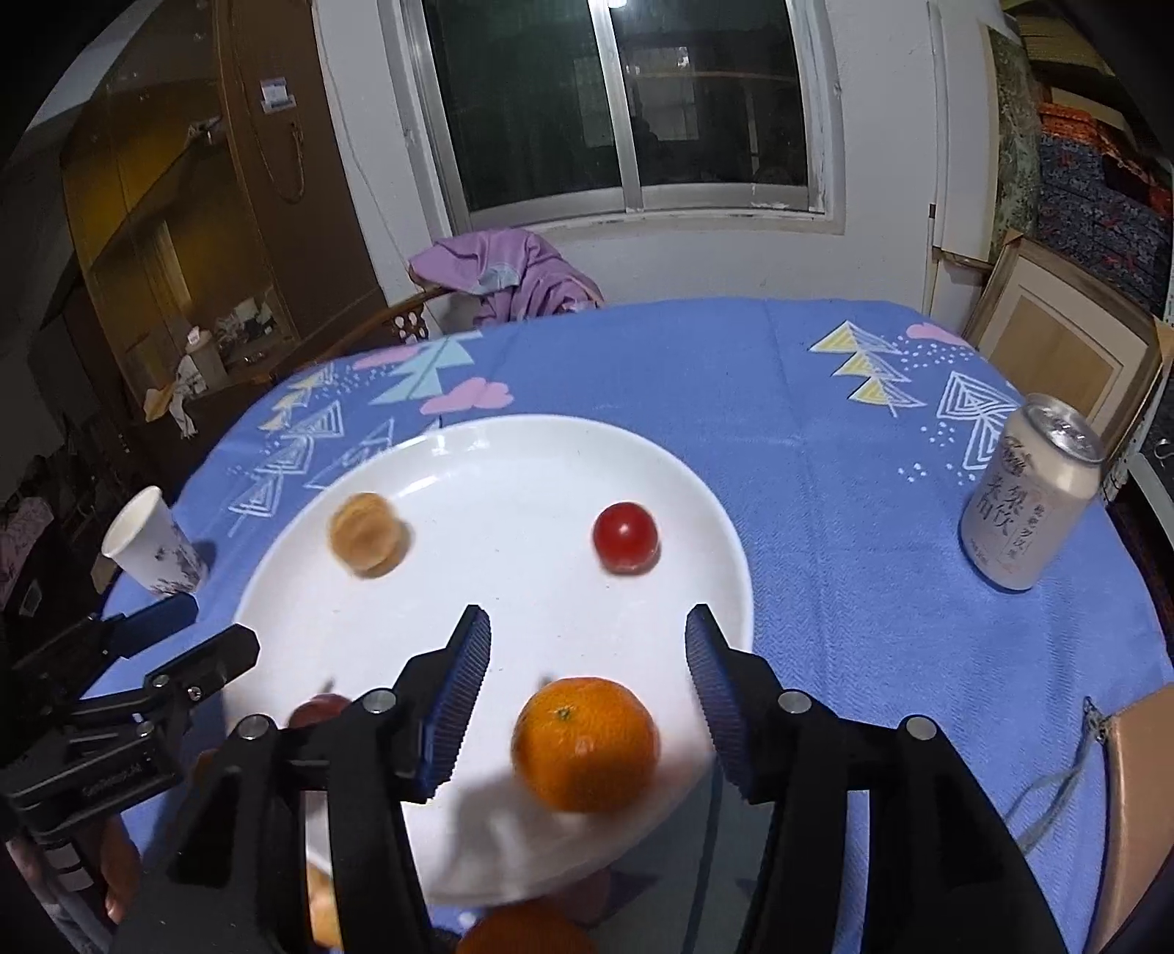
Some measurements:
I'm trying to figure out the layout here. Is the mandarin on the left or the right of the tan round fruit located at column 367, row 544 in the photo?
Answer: right
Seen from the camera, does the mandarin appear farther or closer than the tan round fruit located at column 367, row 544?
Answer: closer
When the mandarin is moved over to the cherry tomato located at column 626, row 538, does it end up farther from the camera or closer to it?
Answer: farther
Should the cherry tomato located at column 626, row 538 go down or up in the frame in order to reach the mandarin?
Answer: down
